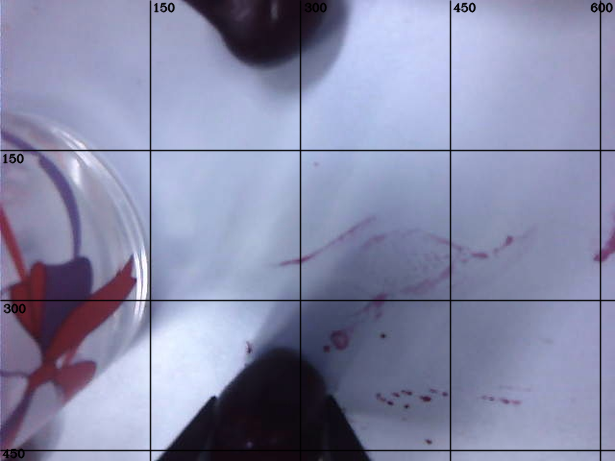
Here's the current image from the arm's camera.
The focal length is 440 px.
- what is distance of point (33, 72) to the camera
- Roughly 0.105 metres from the viewpoint.
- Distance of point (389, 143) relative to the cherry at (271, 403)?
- Approximately 0.061 metres.
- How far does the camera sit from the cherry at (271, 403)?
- 0.093 metres, roughly.
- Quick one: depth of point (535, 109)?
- 0.087 metres, roughly.
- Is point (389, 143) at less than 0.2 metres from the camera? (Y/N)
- Y
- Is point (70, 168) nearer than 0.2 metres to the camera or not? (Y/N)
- Y
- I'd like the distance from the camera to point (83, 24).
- About 0.100 metres.
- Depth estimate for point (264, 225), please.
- Its depth is about 0.102 metres.
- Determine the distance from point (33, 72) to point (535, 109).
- About 0.113 metres apart.
